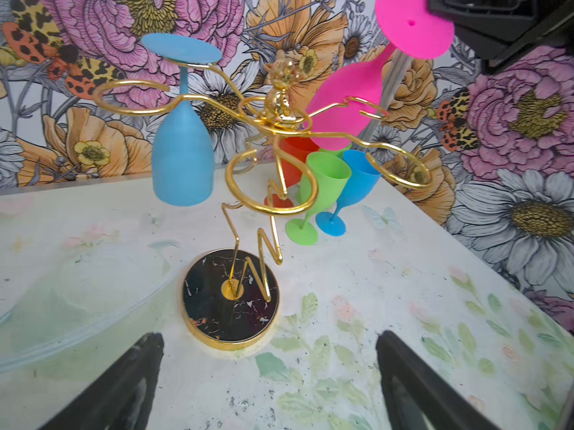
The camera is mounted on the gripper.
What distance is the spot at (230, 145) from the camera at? Approximately 0.660 meters.
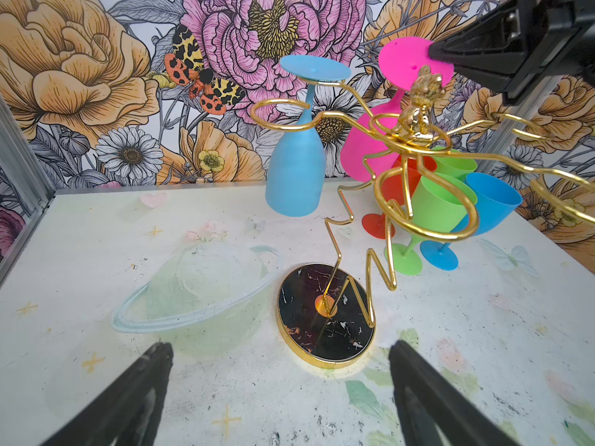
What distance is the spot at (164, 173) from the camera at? Approximately 0.572 meters.
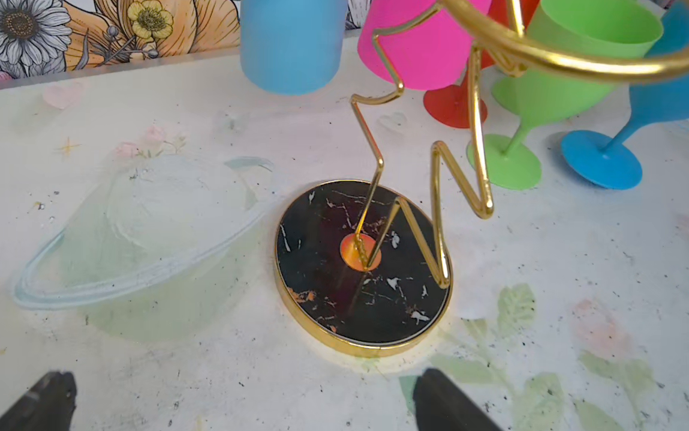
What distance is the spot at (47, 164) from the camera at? Approximately 0.384 meters.
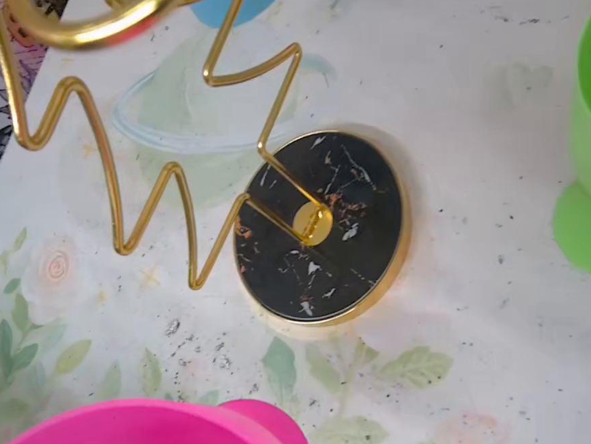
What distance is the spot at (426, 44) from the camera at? Approximately 0.407 meters.
